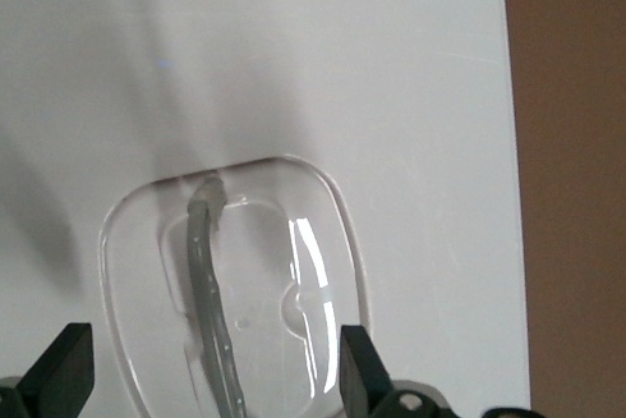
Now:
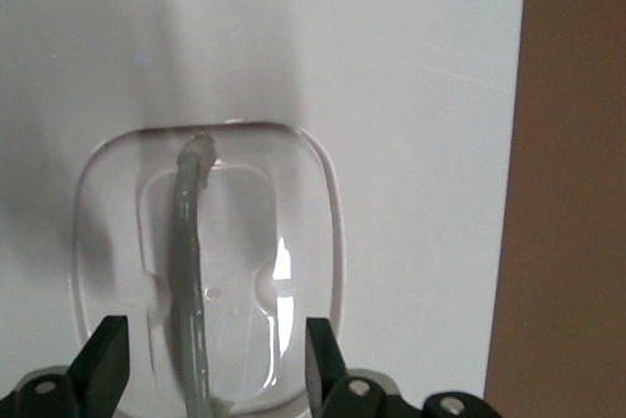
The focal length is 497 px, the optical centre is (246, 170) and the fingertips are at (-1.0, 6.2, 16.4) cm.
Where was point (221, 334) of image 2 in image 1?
[256, 361]
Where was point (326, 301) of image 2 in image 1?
[354, 318]
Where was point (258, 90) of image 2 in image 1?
[259, 128]
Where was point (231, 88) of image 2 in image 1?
[234, 130]
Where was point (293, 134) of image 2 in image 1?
[298, 165]
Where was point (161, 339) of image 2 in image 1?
[201, 372]
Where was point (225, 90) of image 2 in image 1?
[228, 132]
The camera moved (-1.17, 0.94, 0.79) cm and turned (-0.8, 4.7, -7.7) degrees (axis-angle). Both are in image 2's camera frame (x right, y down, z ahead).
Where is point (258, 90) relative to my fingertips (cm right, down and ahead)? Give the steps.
Match in image 1: (259, 128)
Lens distortion: small
Without the rotation = (259, 128) rotated by (0.8, -4.7, 7.7) degrees = (224, 120)
Shift in x = 224 − 258 = -34 px
Pixels from centre = 224 − 246 = -22 px
Depth = (focal length × move right − pixels from centre × move ahead) / shift = (497 × (-1.17) − (-22) × 0.79) / (-34) = (-581.49 − (-17.38)) / (-34) = -564.11 / (-34) = 16.6 cm
Right of the camera = (x − centre x) × depth / focal length = (258 − 246) × 16.6 / 497 = 0.4 cm
Down from the camera = (y − centre y) × depth / focal length = (90 − 170) × 16.6 / 497 = -2.7 cm
Offset = (right, down, depth) − fingertips = (0.4, -2.7, 16.6) − (-1.0, 6.2, 16.4) = (1.4, -8.9, 0.2) cm
Would closing now pinch that exact spot? no
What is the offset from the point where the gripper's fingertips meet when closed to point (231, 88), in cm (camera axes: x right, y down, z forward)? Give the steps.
Match in image 1: (234, 130)
Lens distortion: small
Without the rotation = (234, 130) rotated by (0.8, -4.7, 7.7) degrees = (199, 119)
Shift in x = 199 − 231 = -32 px
Pixels from centre = 199 − 246 = -47 px
Depth = (focal length × move right − pixels from centre × move ahead) / shift = (497 × (-1.17) − (-47) × 0.79) / (-32) = (-581.49 − (-37.13)) / (-32) = -544.36 / (-32) = 17.0 cm
Right of the camera = (x − centre x) × depth / focal length = (231 − 246) × 17.0 / 497 = -0.5 cm
Down from the camera = (y − centre y) × depth / focal length = (88 − 170) × 17.0 / 497 = -2.8 cm
Offset = (right, down, depth) − fingertips = (-0.5, -2.8, 17.0) − (-1.0, 6.2, 16.4) = (0.5, -9.0, 0.6) cm
Would closing now pinch that exact spot? no
